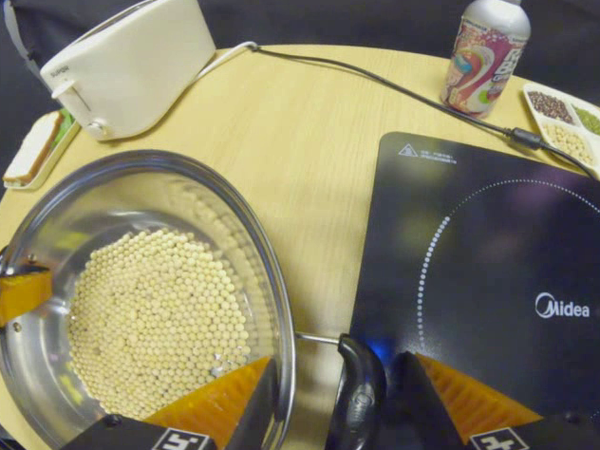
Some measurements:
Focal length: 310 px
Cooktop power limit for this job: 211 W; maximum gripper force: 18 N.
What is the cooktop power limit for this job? 211 W
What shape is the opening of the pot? The opening of the pot is round.
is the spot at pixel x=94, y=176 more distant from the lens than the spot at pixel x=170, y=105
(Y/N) N
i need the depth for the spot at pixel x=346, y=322 202 millimetres
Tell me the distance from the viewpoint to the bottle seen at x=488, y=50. 197 millimetres
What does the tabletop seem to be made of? The tabletop seems to be made of light-colored wood.
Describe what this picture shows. A pot holding pale round beans sits on a light wooden table beside a black Midea cooktop, with a white toaster, a colorful bottle and a divided dish of beans nearby.
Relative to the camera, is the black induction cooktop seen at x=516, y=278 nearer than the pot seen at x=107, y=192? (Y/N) Y
